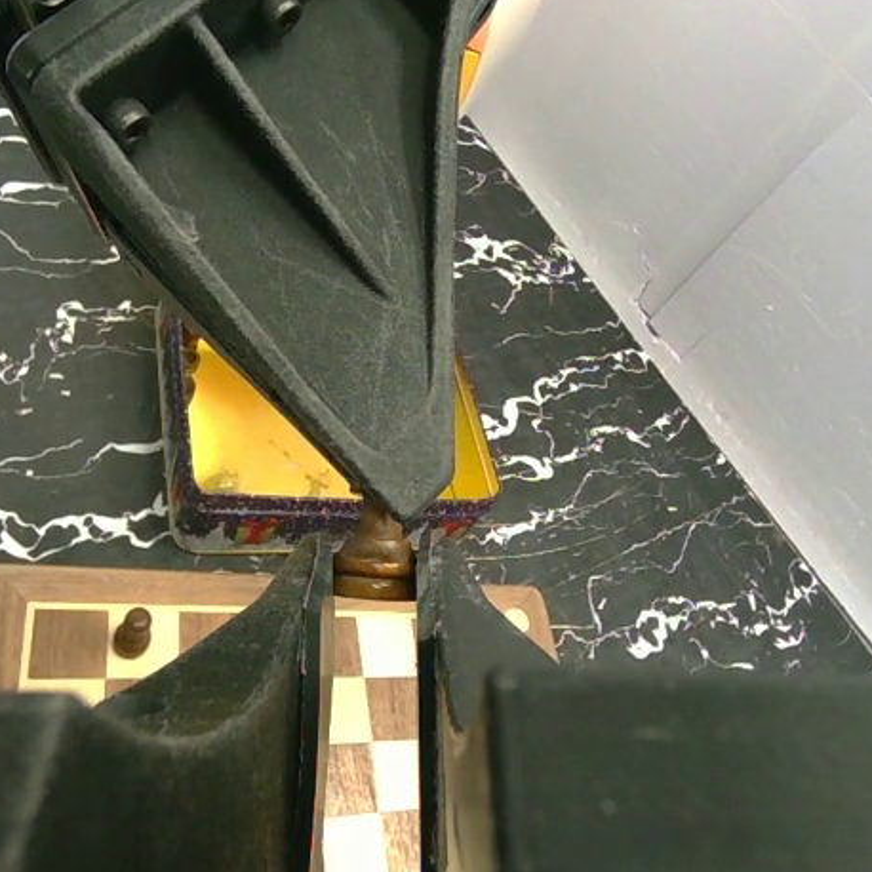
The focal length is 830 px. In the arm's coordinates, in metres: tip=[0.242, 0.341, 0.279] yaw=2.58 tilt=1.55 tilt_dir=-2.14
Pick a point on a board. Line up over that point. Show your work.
Board: at (42, 617)
Going straight down, the gripper lands at: (378, 553)
Error right in the picture ≈ -0.067 m
Error up in the picture ≈ 0.086 m (as if seen from straight overhead; perspective puts the point's pixel below the landing spot)
Picture right, in the arm's axes = (cos(yaw), sin(yaw)) = (cos(2.58), sin(2.58)) = (-0.846, 0.533)
Picture up, in the arm's axes = (-sin(yaw), cos(yaw)) = (-0.533, -0.846)
Move = error right × picture right + error up × picture up = -0.067 × (-0.846, 0.533) + 0.086 × (-0.533, -0.846) = (0.011, -0.108) m
New position = tip + move = (0.242, 0.341) + (0.011, -0.108) = (0.253, 0.233) m
Length of the move = √(0.011² + (-0.108)²) = 0.109 m
Lined up before the move (within 0.02 m)? 0.109 ≥ 0.02, so no
